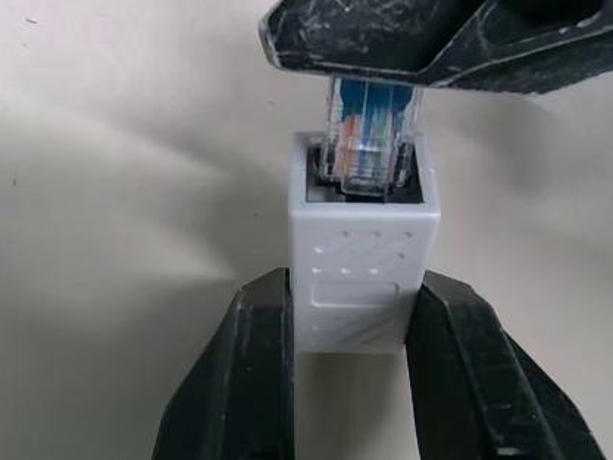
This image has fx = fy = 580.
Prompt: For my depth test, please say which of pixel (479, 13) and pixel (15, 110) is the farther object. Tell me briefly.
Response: Looks like pixel (15, 110).

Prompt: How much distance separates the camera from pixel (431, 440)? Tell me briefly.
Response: About 0.079 meters.

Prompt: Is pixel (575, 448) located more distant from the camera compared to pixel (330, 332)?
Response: No.

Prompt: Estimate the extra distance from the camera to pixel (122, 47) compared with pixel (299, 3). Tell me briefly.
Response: Pixel (122, 47) is farther by 0.056 meters.

